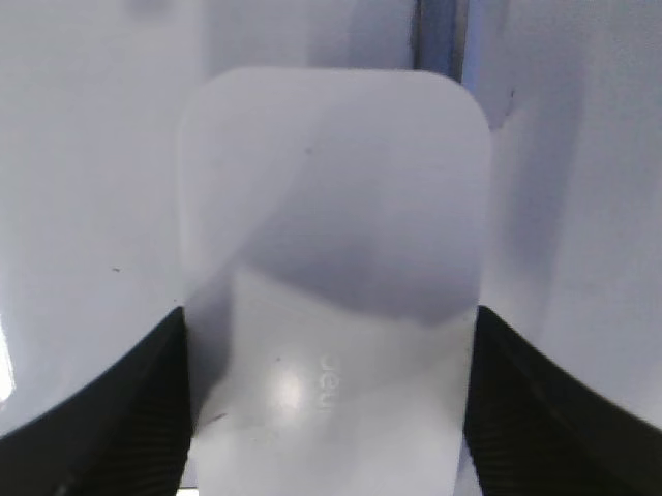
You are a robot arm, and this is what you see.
Q: What's the range from the camera to the eraser seen at 332,268? [centimeters] Just the number.
A: 10.4
Q: Does the camera see the spot at 272,312 at a greater distance than the spot at 578,466? True or false?
A: true
Q: Is the spot at 272,292 or is the spot at 171,78 the farther one from the camera?
A: spot at 171,78
